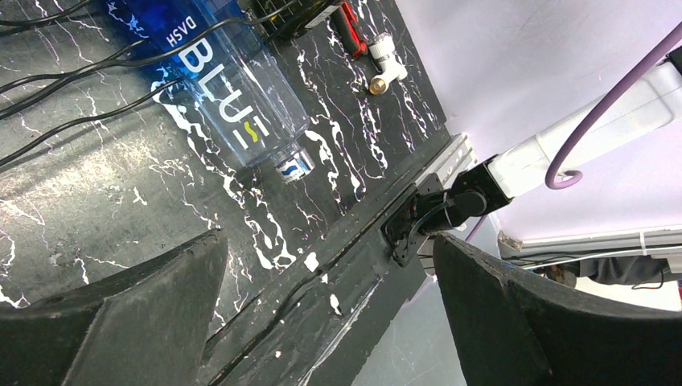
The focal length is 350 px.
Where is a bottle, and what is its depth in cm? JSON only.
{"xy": [226, 66], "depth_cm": 27.3}
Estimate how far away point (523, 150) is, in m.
0.42
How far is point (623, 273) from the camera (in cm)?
109.7
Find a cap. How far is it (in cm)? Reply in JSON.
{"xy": [294, 168], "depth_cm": 31.8}
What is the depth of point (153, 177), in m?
0.29
